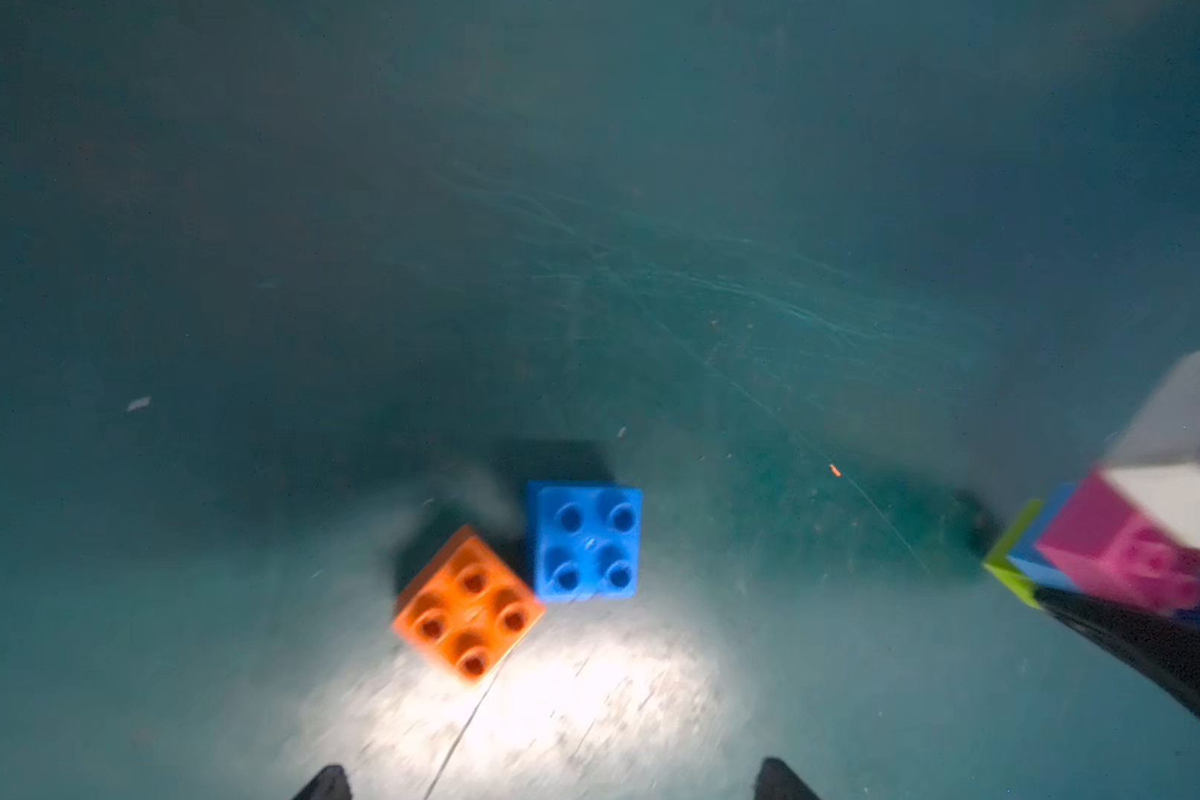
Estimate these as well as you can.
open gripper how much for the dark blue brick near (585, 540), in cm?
About 3.2 cm.
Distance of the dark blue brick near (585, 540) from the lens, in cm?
About 14.4 cm.
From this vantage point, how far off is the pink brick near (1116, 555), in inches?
About 5.8 in.
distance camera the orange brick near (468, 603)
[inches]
About 5.6 in.
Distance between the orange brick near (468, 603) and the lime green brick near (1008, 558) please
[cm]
About 20.6 cm.
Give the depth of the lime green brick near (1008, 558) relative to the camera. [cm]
About 19.3 cm.
